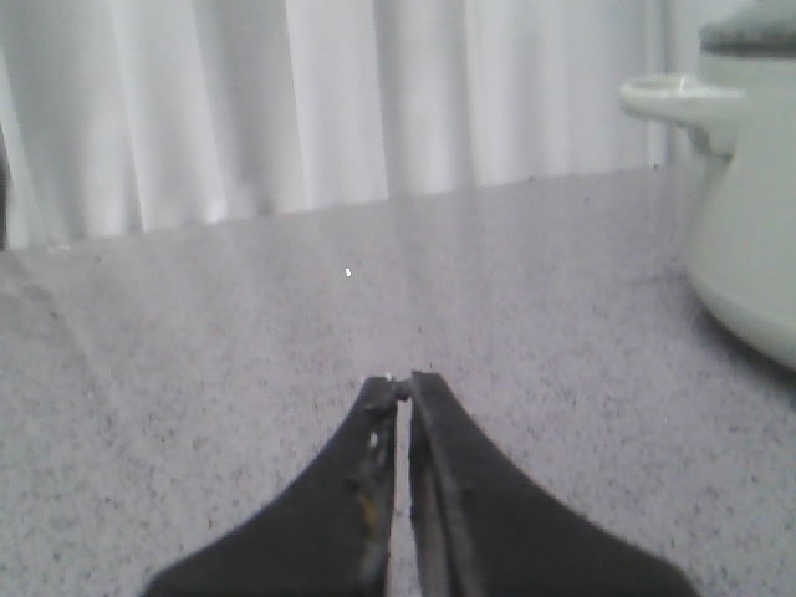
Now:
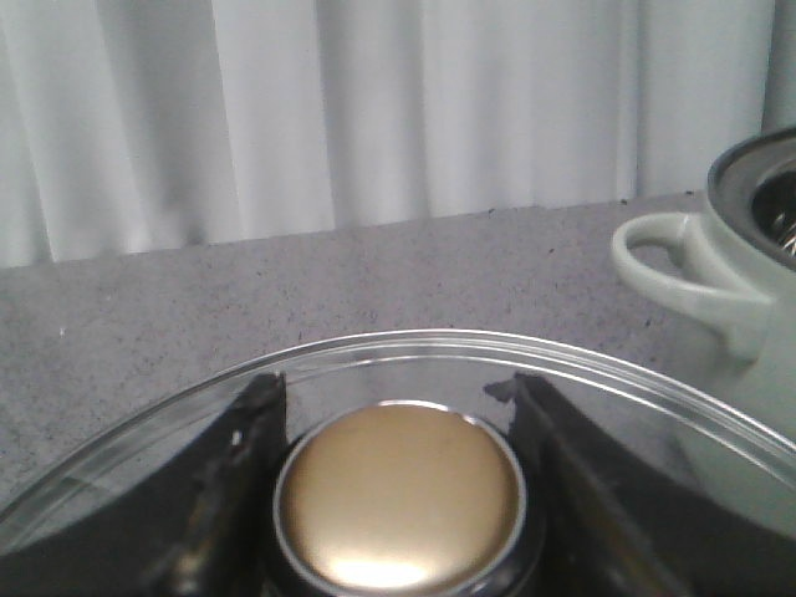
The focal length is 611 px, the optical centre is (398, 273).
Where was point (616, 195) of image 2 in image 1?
[648, 161]
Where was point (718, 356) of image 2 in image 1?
[708, 168]
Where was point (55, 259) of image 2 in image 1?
[145, 228]
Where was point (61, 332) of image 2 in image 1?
[155, 269]
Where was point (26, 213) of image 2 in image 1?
[123, 188]
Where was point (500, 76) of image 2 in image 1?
[536, 54]
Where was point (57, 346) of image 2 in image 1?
[153, 276]
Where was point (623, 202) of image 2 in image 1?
[655, 167]
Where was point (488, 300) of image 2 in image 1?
[526, 232]
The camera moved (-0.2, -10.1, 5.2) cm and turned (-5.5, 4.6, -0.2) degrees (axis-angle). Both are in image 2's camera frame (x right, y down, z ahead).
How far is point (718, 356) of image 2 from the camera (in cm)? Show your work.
Match in image 1: (708, 168)
Lens distortion: small
Without the rotation = (708, 168) rotated by (5.5, -4.6, 0.2) degrees = (655, 112)
Shift in y = 112 − 356 = -244 px
Pixels from centre = 112 − 273 = -161 px
Depth = (focal length × move down − pixels from centre × move ahead) ÷ shift = (611 × (-10.1) − (-161) × 5.2) ÷ (-244) = (-6171.1 − (-837.2)) ÷ (-244) = -5333.9 ÷ (-244) = 21.9 cm
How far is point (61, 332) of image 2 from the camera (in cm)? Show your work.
Match in image 1: (155, 269)
Lens distortion: small
Without the rotation = (155, 269) rotated by (5.5, -4.6, 0.2) degrees = (95, 208)
Shift in y = 208 − 332 = -124 px
Pixels from centre = 208 − 273 = -65 px
Depth = (focal length × move down − pixels from centre × move ahead) ÷ shift = (611 × (-10.1) − (-65) × 5.2) ÷ (-124) = (-6171.1 − (-338)) ÷ (-124) = -5833.1 ÷ (-124) = 47.0 cm
